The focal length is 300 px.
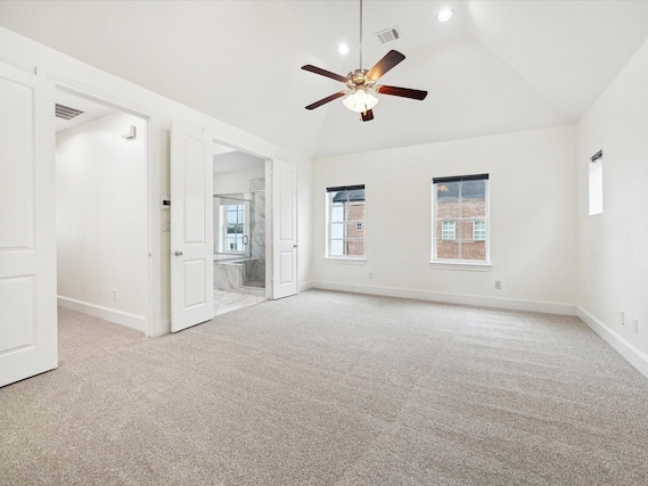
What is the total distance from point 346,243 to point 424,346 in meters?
3.25

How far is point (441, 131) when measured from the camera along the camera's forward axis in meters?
4.89

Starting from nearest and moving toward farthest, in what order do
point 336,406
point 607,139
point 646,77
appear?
point 336,406, point 646,77, point 607,139

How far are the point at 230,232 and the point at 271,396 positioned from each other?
5.70m

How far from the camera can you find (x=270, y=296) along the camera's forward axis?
5.29 m

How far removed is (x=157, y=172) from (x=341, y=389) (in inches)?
118

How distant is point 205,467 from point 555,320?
441cm

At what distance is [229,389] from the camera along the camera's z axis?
7.39ft

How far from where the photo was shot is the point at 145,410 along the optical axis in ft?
6.53

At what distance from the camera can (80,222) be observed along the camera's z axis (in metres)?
4.42

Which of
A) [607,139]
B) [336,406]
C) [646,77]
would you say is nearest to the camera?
[336,406]

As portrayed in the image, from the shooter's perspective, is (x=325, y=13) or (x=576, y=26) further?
(x=325, y=13)

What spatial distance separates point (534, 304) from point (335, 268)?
3.35 metres

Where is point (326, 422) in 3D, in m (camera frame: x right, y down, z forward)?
(0.02, 1.10, 1.86)

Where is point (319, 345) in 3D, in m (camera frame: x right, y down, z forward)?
(-0.04, 1.06, 3.15)

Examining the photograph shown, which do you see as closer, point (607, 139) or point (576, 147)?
point (607, 139)

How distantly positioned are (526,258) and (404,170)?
238 centimetres

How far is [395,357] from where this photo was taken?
9.27 ft

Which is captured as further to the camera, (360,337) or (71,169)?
(71,169)

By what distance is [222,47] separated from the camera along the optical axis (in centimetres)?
343

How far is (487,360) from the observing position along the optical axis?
2.76 meters

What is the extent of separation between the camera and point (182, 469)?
1491 mm

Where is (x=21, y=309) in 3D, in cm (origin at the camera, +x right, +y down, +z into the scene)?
(-236, 52, 242)
